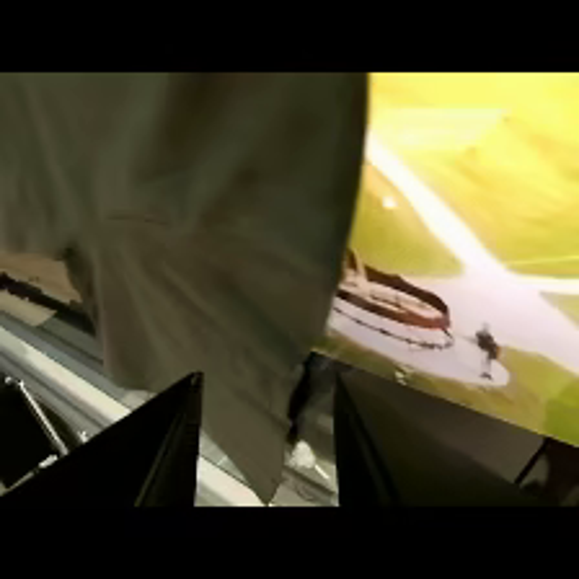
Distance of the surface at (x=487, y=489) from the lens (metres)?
0.101 m
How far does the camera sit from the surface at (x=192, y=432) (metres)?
0.150 m
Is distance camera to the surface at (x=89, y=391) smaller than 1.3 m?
yep
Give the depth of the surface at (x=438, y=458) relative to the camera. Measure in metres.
0.112 m
